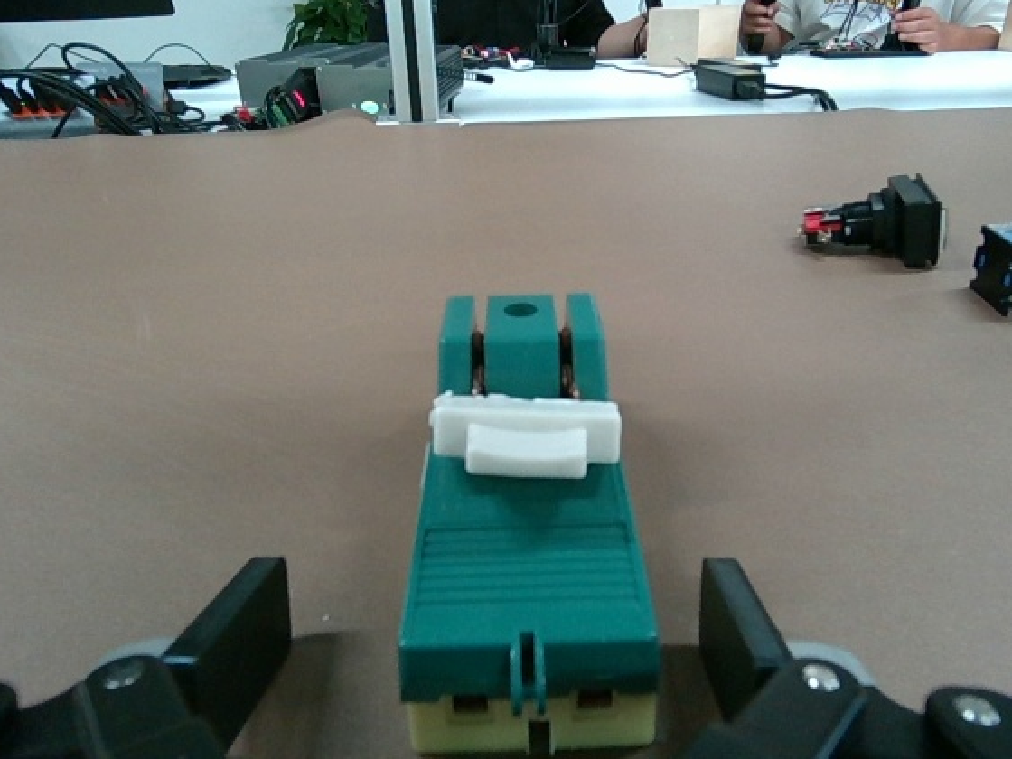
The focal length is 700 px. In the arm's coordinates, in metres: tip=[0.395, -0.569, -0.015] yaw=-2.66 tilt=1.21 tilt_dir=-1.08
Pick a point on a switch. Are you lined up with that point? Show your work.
Switch: at (526, 552)
Going straight down, the gripper lands at: (494, 597)
Gap right in the picture ≈ 0.009 m
Gap up in the picture ≈ -0.019 m (measured in the arm's xy plane; from this camera angle, the point appears above the landing spot)
Picture right, in the arm's axes = (cos(yaw), sin(yaw)) = (cos(-2.66), sin(-2.66)) = (-0.886, -0.463)
Picture up, in the arm's axes = (-sin(yaw), cos(yaw)) = (0.463, -0.886)
Move = gap right × picture right + gap up × picture up = 0.009 × (-0.886, -0.463) + (-0.019) × (0.463, -0.886) = (-0.017, 0.013) m
New position = tip + move = (0.395, -0.569) + (-0.017, 0.013) = (0.378, -0.556) m
Length of the move = √((-0.017)² + 0.013²) = 0.021 m
Lined up (within 0.02 m)? 0.021 ≥ 0.02, so no
